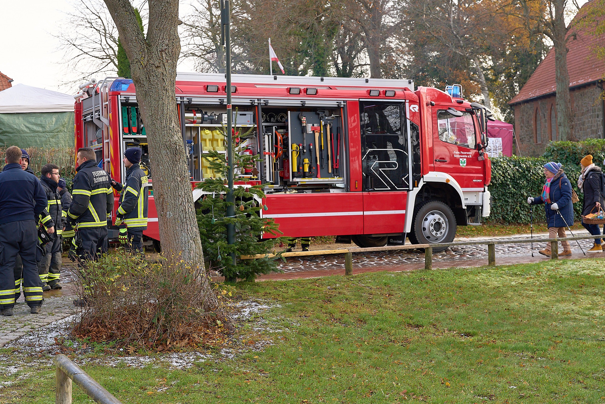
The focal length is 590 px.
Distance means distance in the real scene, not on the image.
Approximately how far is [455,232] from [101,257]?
814 centimetres

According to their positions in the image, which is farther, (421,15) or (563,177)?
(421,15)

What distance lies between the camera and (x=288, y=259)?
40.3 ft

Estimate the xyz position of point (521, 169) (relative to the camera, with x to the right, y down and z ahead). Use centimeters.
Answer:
(664, -99, 1786)

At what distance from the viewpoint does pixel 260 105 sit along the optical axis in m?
10.6

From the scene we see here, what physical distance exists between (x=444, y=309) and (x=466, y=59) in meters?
24.5

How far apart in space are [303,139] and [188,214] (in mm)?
4555

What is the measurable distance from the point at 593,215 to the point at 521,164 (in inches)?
237

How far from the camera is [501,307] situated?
763 centimetres

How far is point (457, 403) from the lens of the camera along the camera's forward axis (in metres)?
4.61

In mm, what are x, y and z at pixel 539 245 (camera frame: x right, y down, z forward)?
(5617, 1024, 13945)

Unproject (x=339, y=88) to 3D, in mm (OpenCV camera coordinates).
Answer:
(719, -2187, 11344)

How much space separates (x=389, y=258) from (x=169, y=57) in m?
6.75

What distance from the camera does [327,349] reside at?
593 centimetres

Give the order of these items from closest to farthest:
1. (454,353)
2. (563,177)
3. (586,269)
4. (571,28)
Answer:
(454,353) < (586,269) < (563,177) < (571,28)

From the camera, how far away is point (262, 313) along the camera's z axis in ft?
23.1

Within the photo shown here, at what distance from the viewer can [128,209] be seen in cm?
795

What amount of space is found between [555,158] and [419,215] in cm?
943

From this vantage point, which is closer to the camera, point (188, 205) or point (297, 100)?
point (188, 205)

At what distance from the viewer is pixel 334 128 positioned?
11.3m

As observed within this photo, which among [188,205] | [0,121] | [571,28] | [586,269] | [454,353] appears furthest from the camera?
[571,28]

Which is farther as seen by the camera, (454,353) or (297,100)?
(297,100)

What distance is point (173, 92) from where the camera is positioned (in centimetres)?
698
